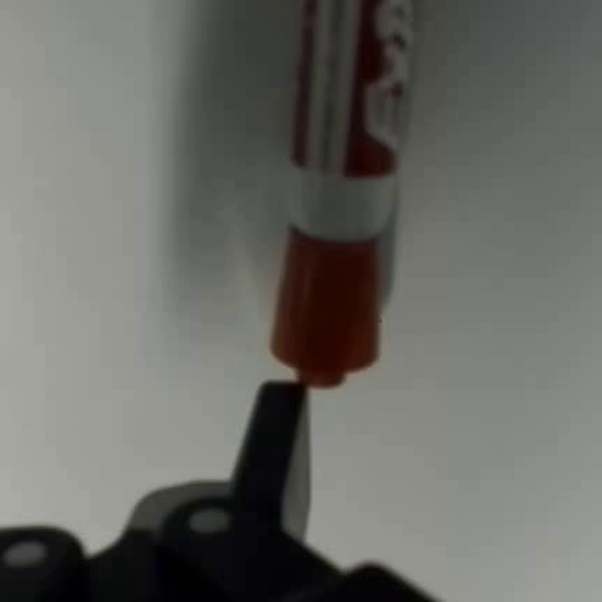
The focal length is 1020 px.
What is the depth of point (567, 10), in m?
0.176
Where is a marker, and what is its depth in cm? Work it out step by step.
Pixel: (358, 113)
Edges: (298, 85), (407, 94)
Size in the image = sqrt((407 - 298)^2 + (94 - 85)^2) = 109 px
Real size: about 1.8 cm
Distance from the camera = focal length * real size / size in the image = 1020 * 1.8 / 109 = 16.8 cm
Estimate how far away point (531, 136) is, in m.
0.183
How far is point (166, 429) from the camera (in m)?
0.189
